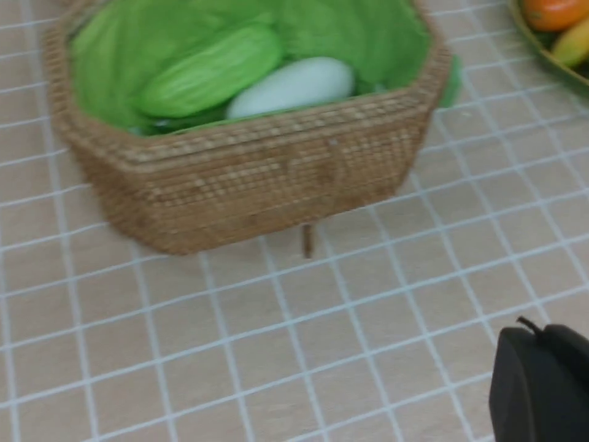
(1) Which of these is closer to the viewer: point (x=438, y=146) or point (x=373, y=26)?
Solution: point (x=373, y=26)
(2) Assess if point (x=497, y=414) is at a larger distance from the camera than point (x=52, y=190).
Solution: no
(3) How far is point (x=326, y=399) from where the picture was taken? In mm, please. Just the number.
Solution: 388
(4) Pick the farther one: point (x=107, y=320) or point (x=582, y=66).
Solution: point (x=582, y=66)
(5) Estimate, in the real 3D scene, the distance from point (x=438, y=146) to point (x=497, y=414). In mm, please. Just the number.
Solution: 424
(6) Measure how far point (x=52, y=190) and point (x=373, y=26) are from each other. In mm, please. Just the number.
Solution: 292
